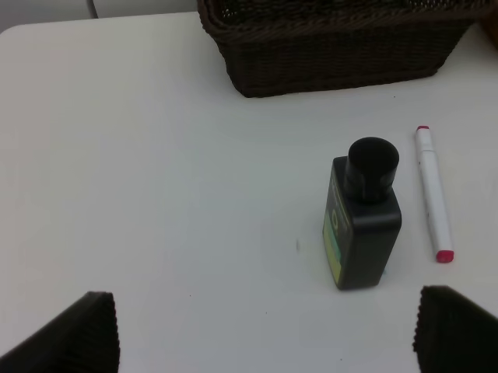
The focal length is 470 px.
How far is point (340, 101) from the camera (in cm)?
54.4
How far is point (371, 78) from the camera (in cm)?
54.4
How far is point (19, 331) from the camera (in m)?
0.40
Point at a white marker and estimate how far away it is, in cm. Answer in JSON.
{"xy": [426, 155], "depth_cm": 47.9}
